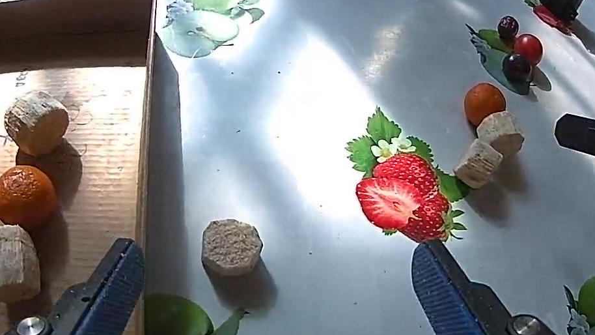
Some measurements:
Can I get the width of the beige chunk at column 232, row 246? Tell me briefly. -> Approximately 1.0 in.
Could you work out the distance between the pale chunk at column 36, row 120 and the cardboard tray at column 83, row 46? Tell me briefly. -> Just about 3.8 in.
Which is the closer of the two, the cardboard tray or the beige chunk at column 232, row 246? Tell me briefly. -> The beige chunk is in front.
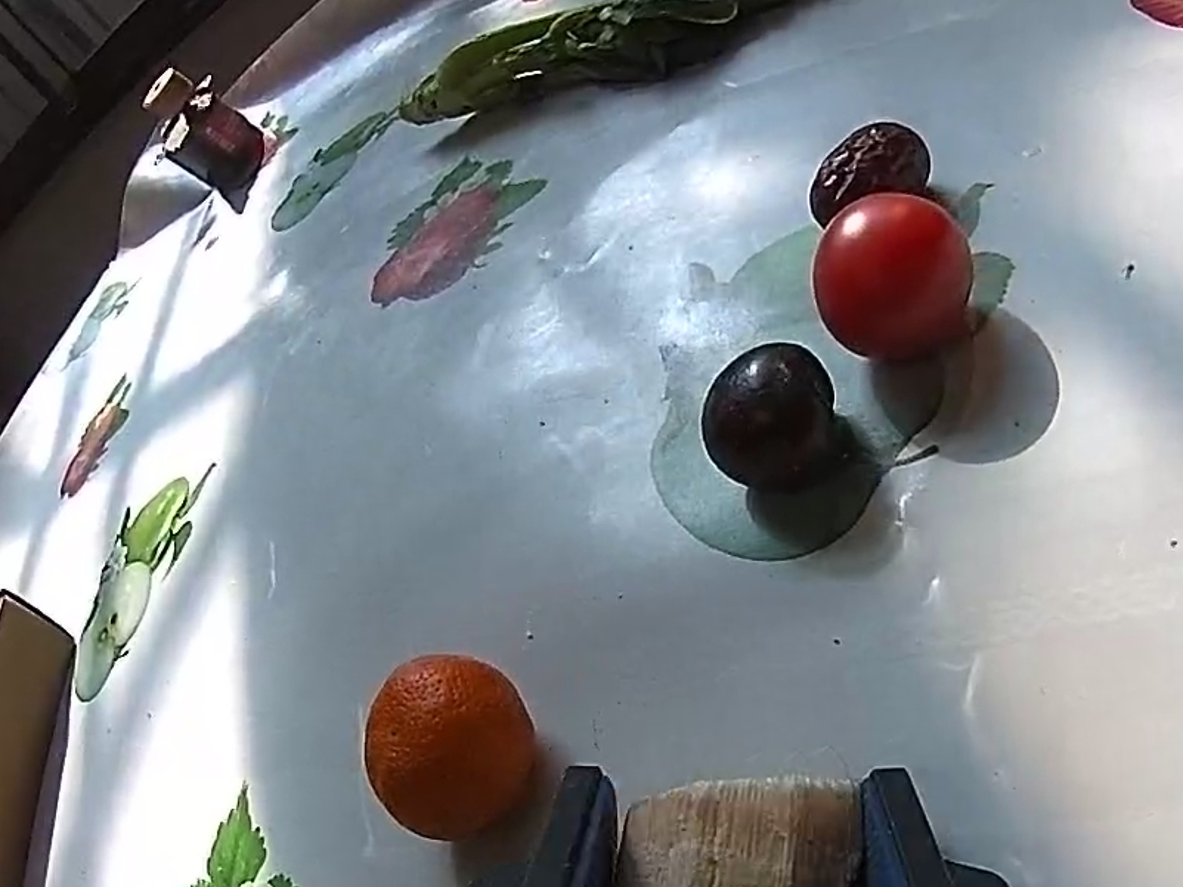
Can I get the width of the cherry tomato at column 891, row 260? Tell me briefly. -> Approximately 1.1 in.
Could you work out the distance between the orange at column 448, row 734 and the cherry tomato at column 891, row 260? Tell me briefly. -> Just about 4.3 in.
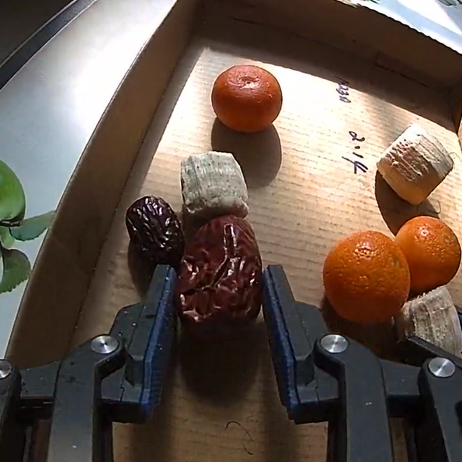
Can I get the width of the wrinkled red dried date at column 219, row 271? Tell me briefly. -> Approximately 1.0 in.
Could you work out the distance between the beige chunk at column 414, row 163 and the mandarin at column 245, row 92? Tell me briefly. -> Just about 3.3 in.
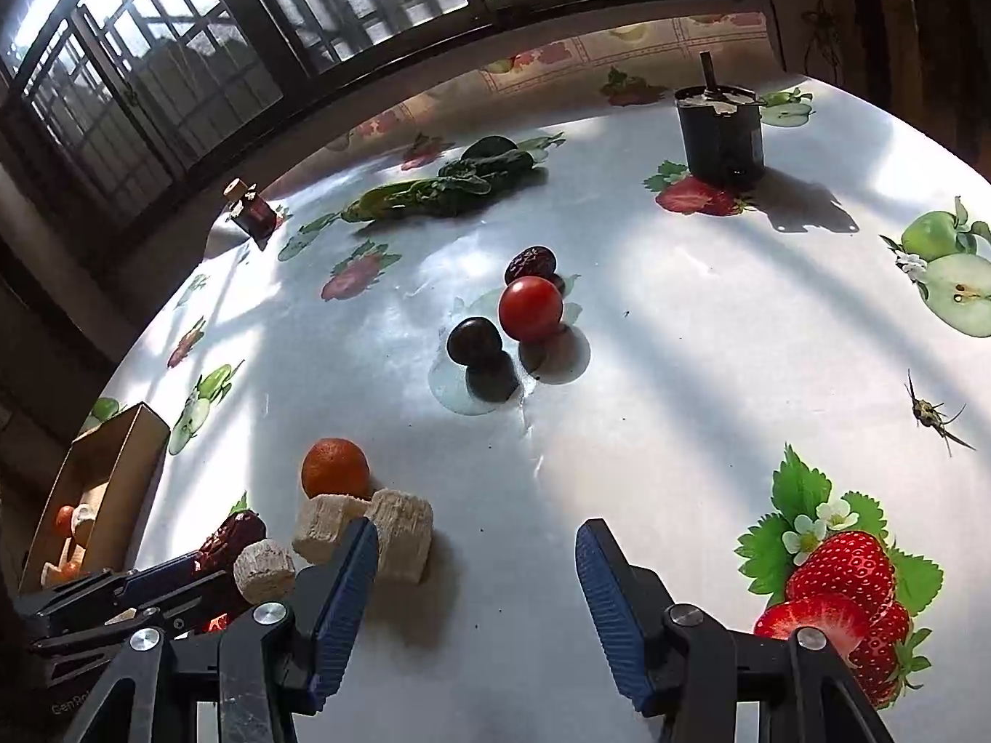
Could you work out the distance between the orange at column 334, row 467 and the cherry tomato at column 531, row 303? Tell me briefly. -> Just about 4.4 in.
